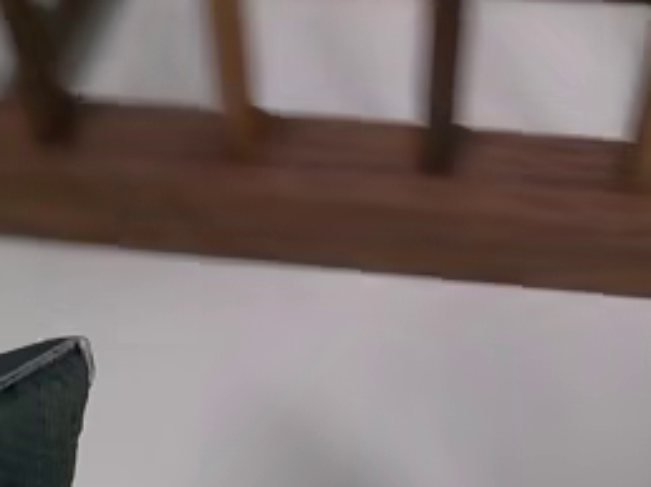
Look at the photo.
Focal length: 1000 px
**Could you estimate how far the rack at <387, 177> is from the camera?
A. 36.1 cm
B. 18.7 cm**
B

**From where this photo was taken, how far away is the spot at pixel <215, 271>?
A. 11.7 cm
B. 20.1 cm
C. 4.0 cm
D. 6.8 cm**
B

**How much distance separates the camera from the spot at pixel <147, 150>?
A. 4.4 cm
B. 7.3 cm
C. 11.9 cm
D. 19.5 cm**
D

